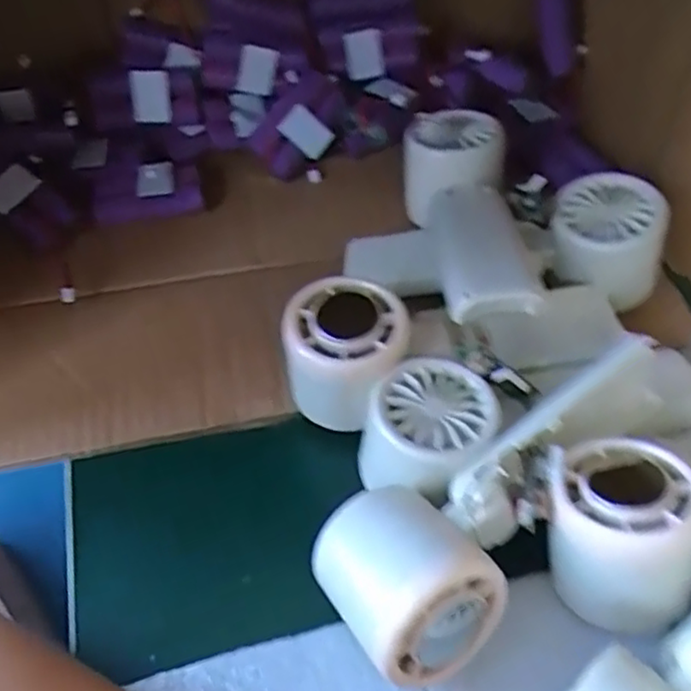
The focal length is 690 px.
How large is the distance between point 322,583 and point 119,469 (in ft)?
0.41

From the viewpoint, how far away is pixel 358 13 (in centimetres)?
43.2

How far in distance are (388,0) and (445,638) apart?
14.39 inches

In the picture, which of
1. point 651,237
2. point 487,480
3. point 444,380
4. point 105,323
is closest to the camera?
point 487,480

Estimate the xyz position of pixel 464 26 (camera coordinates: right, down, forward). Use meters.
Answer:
(0.078, -0.210, 0.450)

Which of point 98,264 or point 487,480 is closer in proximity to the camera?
point 487,480

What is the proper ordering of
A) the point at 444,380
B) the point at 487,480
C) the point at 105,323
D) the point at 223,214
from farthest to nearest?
1. the point at 223,214
2. the point at 105,323
3. the point at 444,380
4. the point at 487,480

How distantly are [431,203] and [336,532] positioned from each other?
0.19m

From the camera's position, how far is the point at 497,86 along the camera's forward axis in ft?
1.50

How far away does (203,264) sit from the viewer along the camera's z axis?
1.303 feet

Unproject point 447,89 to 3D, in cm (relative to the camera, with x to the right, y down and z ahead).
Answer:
(6.7, -16.8, 44.9)

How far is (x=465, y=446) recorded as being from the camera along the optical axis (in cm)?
27.5

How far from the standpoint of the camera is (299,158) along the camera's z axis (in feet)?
1.48

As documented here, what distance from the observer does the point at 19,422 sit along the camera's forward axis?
35.0 cm

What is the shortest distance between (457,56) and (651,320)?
21.2 centimetres

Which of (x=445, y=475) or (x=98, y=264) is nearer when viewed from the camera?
(x=445, y=475)

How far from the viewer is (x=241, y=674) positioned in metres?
0.27

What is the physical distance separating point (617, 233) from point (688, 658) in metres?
0.19

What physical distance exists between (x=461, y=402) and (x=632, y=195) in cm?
14.5

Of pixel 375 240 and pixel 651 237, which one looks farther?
pixel 375 240

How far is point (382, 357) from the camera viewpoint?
0.978 feet

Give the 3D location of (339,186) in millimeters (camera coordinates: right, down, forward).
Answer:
(-4, -102, 437)

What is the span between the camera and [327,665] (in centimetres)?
27.2
